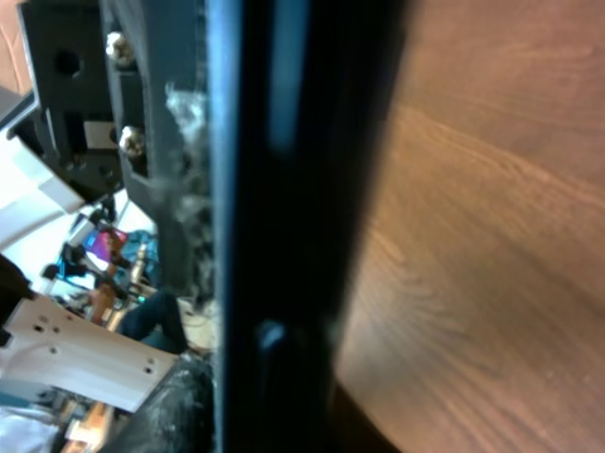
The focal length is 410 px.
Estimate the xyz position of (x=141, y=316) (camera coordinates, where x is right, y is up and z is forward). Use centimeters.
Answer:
(-88.2, -49.5, 216.1)

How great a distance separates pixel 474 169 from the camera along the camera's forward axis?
49.6 centimetres

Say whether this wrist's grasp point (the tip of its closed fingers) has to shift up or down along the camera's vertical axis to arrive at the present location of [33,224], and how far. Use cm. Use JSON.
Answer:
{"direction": "up", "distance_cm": 3.6}

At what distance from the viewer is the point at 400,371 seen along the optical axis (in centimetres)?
44.4

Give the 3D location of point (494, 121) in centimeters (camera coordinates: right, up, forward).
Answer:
(22.5, 12.5, 50.7)

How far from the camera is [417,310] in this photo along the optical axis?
1.525 feet

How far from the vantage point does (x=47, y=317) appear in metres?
0.35

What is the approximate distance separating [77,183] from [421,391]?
36.0 centimetres

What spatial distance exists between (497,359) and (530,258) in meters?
0.09

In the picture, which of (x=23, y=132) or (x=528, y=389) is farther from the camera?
(x=528, y=389)

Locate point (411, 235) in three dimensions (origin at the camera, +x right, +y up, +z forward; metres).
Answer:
(0.136, -0.012, 0.535)

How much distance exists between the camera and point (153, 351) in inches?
15.92

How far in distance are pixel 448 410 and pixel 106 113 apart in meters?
0.38

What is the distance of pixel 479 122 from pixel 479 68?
0.10 m

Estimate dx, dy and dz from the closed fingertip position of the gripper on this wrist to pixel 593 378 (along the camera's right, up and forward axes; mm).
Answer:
(209, -70, 207)

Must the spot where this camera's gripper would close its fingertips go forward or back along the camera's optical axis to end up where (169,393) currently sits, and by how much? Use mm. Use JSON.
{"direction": "back", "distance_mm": 26}

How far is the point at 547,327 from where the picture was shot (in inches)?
13.50

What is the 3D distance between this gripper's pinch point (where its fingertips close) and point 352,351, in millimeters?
451

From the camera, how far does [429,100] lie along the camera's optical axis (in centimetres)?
65.0

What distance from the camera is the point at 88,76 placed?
12.0 centimetres

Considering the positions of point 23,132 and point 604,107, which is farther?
point 604,107

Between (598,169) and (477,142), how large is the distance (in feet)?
0.51

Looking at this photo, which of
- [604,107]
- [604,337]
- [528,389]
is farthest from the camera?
[604,107]

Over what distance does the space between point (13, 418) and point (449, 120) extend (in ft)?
8.52

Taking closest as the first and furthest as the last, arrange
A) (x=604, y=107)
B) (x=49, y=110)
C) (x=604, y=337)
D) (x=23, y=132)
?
(x=49, y=110), (x=23, y=132), (x=604, y=337), (x=604, y=107)

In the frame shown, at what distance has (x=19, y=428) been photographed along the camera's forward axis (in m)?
2.03

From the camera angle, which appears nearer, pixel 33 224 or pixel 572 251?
pixel 33 224
